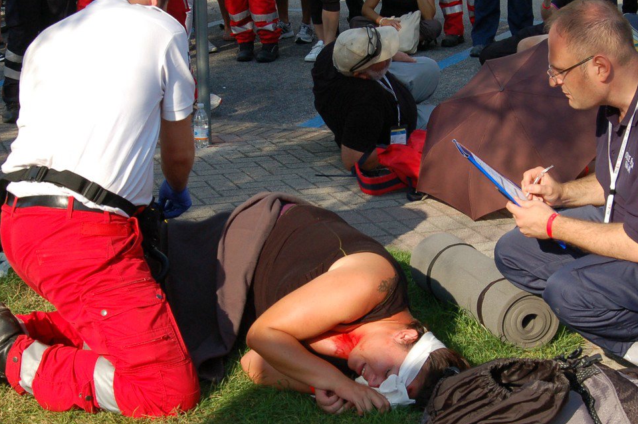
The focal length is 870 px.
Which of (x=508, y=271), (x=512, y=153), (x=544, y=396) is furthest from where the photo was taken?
(x=512, y=153)

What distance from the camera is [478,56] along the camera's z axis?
7999 mm

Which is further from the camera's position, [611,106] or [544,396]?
[611,106]

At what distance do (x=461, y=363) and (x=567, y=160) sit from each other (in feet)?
6.38

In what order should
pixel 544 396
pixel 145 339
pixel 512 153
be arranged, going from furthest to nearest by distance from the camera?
1. pixel 512 153
2. pixel 145 339
3. pixel 544 396

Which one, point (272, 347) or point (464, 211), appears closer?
point (272, 347)

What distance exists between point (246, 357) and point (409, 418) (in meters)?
0.74

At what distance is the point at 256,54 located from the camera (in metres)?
9.13

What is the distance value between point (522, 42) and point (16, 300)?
12.9 feet

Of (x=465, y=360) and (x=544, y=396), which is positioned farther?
(x=465, y=360)

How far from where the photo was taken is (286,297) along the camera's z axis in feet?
11.0

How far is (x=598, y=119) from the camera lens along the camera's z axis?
358 cm

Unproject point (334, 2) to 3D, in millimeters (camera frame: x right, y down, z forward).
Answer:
(151, -1995, 8278)

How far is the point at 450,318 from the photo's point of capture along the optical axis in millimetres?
3972

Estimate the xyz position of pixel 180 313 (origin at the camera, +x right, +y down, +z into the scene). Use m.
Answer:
(-0.58, 0.42, 3.65)

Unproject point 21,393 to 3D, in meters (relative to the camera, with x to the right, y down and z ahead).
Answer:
(-1.16, 0.71, 3.44)

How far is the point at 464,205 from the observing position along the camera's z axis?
16.6ft

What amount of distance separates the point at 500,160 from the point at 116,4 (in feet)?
7.84

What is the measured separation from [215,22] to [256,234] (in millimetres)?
7767

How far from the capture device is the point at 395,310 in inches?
134

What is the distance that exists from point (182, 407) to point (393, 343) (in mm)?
837

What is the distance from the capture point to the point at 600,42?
3.22 metres

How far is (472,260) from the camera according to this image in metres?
4.04
